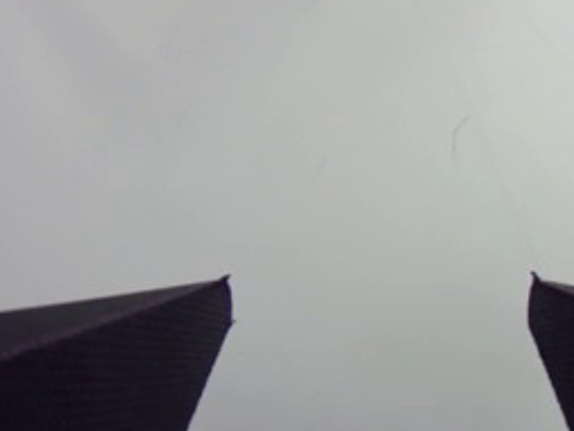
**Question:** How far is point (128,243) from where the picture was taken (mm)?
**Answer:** That's 260 millimeters.

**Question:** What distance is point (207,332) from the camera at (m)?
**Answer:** That's 0.103 meters.

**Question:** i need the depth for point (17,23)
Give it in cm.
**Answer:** Maybe 33.2 centimeters.

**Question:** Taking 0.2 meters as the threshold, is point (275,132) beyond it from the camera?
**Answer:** yes

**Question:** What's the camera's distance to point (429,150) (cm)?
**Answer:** 21.8 centimeters, roughly.

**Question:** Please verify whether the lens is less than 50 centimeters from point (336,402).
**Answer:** yes

